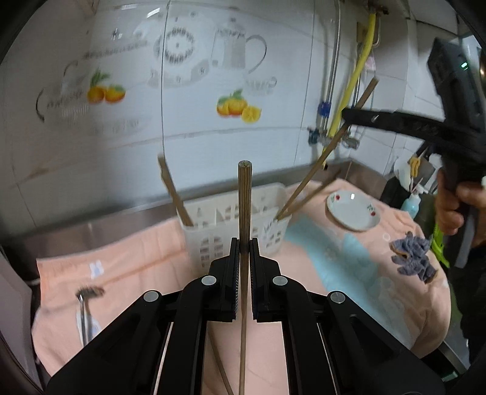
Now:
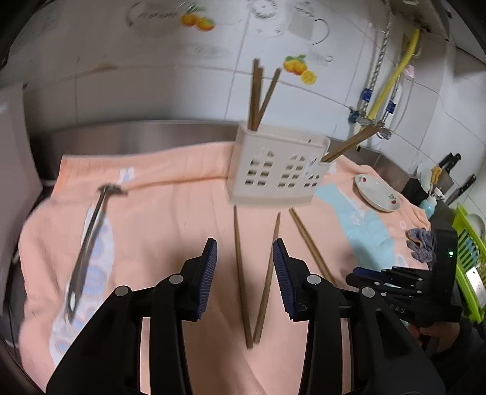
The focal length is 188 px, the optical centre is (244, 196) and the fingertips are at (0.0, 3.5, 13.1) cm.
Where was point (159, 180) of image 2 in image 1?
[126, 272]
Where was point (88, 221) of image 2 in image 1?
[80, 326]
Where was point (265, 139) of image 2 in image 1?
[205, 229]
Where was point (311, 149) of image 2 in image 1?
[261, 219]
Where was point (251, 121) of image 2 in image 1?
[182, 219]
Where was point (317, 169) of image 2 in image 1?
[276, 228]
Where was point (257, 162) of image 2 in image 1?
[206, 249]
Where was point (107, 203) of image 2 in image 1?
[88, 306]
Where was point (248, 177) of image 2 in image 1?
[203, 262]
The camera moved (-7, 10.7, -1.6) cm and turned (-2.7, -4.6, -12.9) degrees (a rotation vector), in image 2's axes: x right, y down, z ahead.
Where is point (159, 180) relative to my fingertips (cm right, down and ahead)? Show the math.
Match in image 1: (126, 272)
Lens distortion: too large to triangulate
Depth ≈ 32.6 cm
Right of the camera ≈ -15.9 cm
Down from the camera ≈ -2.9 cm
Offset = (right, down, depth) − fingertips = (-15.9, -2.9, 32.6) − (0.0, 3.5, 13.1) = (-15.9, -6.4, 19.5) cm
Between the fingers? no
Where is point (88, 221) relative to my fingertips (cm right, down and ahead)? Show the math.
Match in image 1: (80, 326)
Lens distortion: too large to triangulate
Depth ≈ 20.6 cm
Right of the camera ≈ -23.4 cm
Down from the camera ≈ 3.7 cm
Offset = (right, down, depth) − fingertips = (-23.4, 3.7, 20.6) − (0.0, 3.5, 13.1) = (-23.4, 0.2, 7.5) cm
Between the fingers? no
